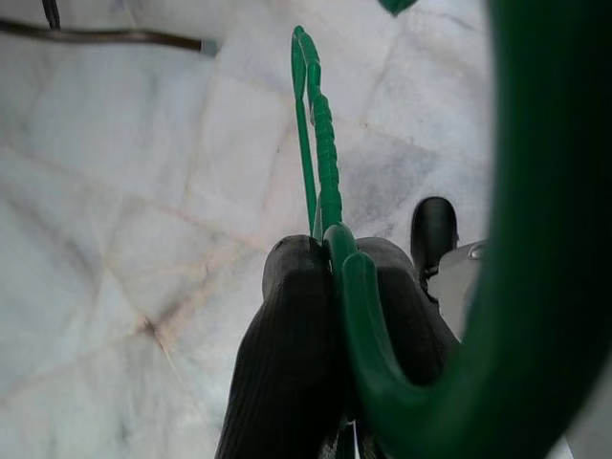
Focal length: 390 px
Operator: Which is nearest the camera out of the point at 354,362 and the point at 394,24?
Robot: point at 354,362
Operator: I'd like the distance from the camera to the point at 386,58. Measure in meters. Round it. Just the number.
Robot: 0.63
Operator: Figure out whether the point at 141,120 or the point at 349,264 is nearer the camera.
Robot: point at 349,264
